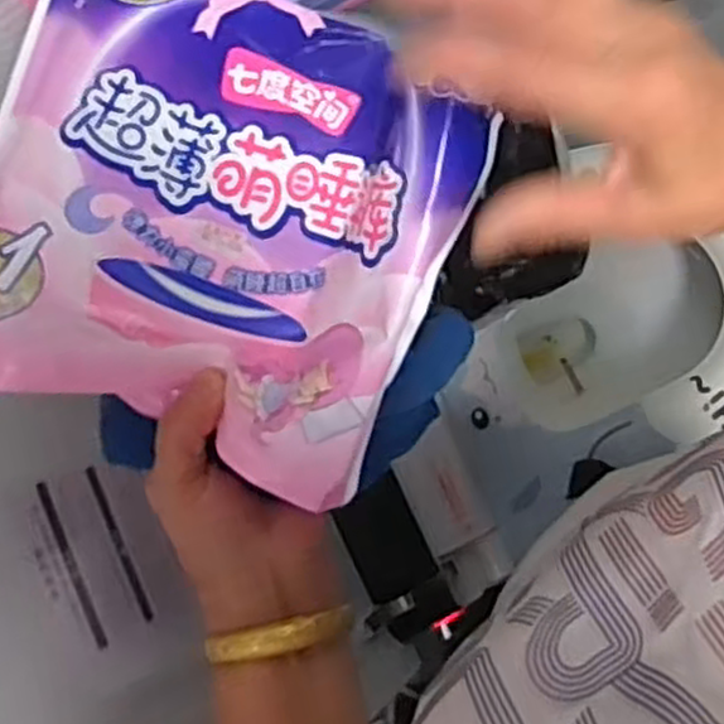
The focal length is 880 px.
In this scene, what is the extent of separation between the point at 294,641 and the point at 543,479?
0.537 m

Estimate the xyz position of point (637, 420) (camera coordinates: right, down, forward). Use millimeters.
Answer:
(291, 62, 915)

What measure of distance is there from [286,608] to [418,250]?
17.5 cm

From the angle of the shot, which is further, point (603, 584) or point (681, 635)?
point (603, 584)

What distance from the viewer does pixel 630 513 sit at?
0.331 metres

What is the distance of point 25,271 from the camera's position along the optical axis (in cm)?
40.0

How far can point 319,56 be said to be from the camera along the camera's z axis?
0.379 m

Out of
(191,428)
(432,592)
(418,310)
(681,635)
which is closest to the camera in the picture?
(681,635)

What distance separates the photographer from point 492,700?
31.0 cm

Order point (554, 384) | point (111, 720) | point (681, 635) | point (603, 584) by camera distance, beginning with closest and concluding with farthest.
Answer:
point (681, 635)
point (603, 584)
point (111, 720)
point (554, 384)

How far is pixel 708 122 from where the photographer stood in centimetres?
27.1

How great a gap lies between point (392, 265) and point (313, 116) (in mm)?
79

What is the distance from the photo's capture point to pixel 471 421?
90.9 cm

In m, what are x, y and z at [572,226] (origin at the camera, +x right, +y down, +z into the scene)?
(0.073, -0.047, 0.298)

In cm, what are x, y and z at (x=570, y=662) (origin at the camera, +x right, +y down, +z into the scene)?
(7.0, 9.8, 30.1)

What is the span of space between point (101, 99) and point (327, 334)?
14.0cm

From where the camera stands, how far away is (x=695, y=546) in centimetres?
29.2

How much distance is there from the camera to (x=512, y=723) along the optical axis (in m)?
0.300

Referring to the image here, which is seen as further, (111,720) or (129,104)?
(111,720)

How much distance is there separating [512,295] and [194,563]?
0.893 ft

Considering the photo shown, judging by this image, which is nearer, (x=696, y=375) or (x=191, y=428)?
(x=191, y=428)

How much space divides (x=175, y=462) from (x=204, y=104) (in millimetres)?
153

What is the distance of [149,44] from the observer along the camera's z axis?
387 millimetres
